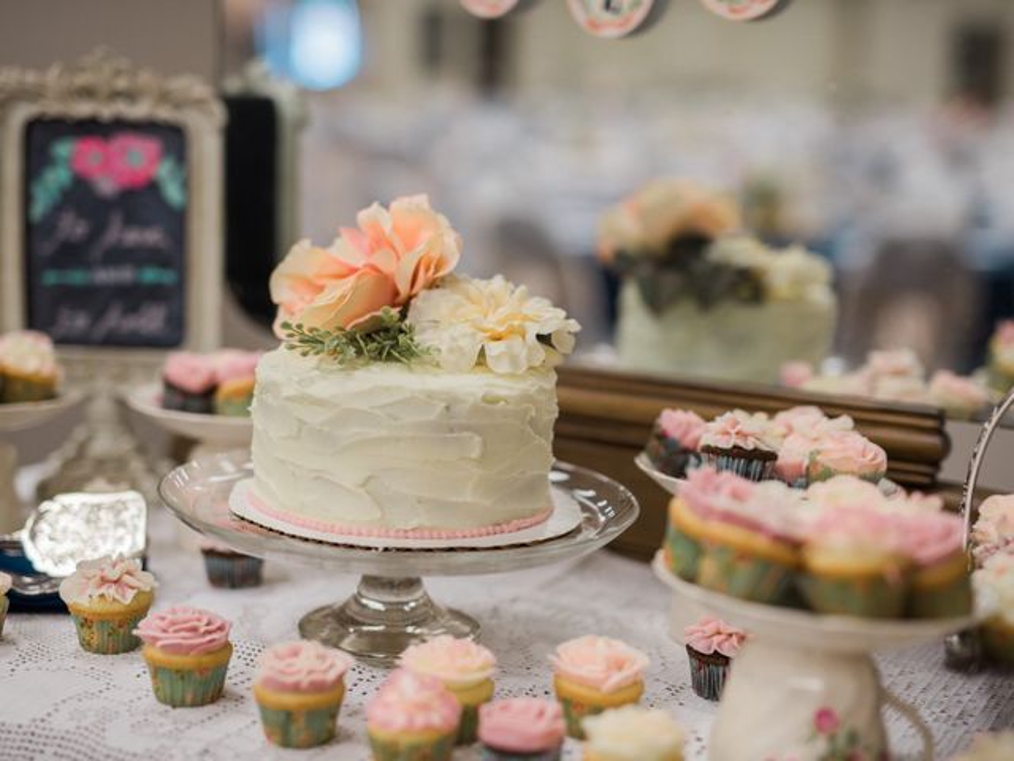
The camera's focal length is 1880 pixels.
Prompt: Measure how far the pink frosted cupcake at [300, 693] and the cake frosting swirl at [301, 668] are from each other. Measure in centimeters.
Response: 1.2 cm

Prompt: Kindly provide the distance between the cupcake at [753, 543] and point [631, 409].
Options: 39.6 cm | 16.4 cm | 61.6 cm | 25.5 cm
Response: 39.6 cm

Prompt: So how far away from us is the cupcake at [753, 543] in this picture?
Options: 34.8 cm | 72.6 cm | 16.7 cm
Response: 72.6 cm

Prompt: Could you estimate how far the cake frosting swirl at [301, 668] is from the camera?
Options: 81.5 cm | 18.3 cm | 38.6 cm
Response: 81.5 cm

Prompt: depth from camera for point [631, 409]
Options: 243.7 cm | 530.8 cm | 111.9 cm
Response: 111.9 cm

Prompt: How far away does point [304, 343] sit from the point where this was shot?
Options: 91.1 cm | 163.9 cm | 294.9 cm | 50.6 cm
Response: 91.1 cm

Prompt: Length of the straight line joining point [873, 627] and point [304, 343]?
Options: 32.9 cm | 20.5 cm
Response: 32.9 cm

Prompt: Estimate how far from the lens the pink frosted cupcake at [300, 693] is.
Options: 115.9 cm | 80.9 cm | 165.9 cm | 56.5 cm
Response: 80.9 cm

